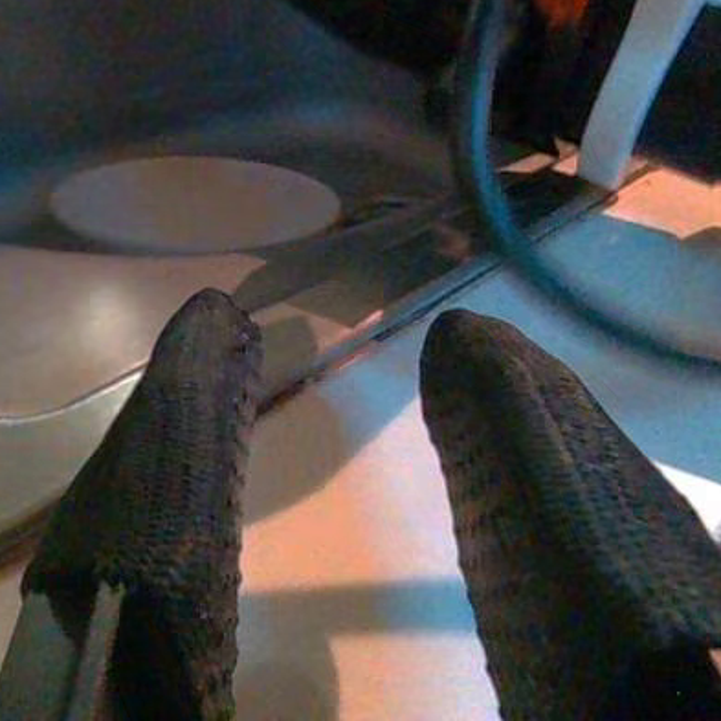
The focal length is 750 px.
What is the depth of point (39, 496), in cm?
11.6
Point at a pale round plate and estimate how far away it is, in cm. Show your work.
Location: (158, 197)
Opposite edges: (50, 205), (338, 205)
Size in pixels = 338 - 50 = 288 px
True size: about 19.0 cm
Depth = focal length * true size / size in pixels = 750 * 19.0 / 288 = 49.5 cm
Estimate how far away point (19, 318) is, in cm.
15.2
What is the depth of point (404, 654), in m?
0.106
